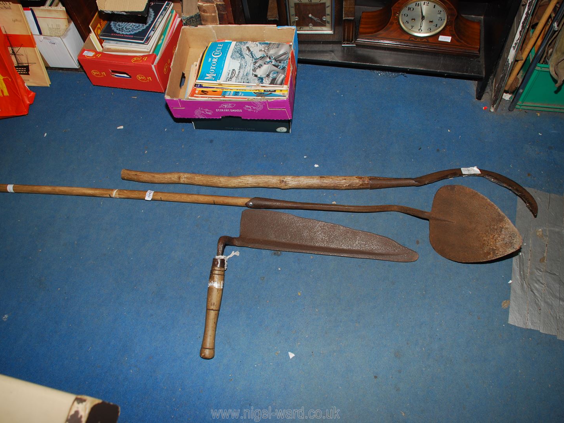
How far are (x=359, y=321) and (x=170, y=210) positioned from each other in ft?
4.36

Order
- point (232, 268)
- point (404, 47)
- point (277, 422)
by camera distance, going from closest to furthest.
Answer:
point (277, 422)
point (232, 268)
point (404, 47)

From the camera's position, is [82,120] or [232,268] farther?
[82,120]

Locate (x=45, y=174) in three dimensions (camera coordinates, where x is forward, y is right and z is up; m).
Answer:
(2.54, -1.63, 0.25)

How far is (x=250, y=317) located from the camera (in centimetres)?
209

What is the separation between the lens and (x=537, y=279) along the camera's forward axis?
206 centimetres

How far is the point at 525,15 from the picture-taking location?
2089 mm

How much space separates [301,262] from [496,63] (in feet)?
5.79

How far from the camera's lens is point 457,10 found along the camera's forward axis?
2.51 meters

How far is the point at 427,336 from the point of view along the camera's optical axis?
1999 mm

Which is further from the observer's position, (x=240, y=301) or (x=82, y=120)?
(x=82, y=120)

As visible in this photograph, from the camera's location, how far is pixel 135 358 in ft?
6.66

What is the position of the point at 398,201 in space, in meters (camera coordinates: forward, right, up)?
(2.31, 0.72, 0.06)

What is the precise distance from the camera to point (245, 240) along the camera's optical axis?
2.15 meters

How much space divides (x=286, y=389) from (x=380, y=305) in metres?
0.67

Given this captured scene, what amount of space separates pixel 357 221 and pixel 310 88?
1.09 metres

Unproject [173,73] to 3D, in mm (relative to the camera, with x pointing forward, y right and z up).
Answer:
(2392, -701, 893)

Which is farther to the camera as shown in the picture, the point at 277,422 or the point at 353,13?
the point at 353,13

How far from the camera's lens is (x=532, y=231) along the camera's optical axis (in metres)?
2.17

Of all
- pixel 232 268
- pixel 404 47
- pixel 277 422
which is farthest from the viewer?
pixel 404 47

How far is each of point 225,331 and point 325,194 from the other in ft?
3.31

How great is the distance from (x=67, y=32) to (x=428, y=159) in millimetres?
2687

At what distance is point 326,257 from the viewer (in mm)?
2192
